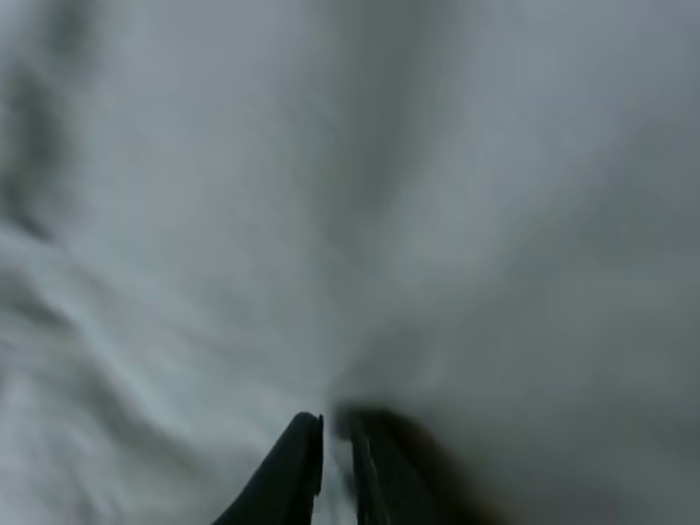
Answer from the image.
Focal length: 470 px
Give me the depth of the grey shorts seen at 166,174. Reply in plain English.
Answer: The grey shorts seen at 166,174 lies at roughly 11.6 cm from the camera.
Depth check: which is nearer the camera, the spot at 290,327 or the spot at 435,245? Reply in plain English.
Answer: Between the spot at 290,327 and the spot at 435,245, the one closer to the camera is the spot at 435,245.
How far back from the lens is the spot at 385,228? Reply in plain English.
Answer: The spot at 385,228 appears at a camera distance of 9.6 cm.
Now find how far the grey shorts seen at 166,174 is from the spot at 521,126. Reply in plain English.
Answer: Straight-line distance, the spot at 521,126 to the grey shorts seen at 166,174: 8.2 cm.
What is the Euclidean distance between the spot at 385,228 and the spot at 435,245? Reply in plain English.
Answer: The segment joining the spot at 385,228 and the spot at 435,245 has a length of 1.1 cm.
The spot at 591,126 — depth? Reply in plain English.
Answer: The spot at 591,126 sits 7.5 cm from the camera.
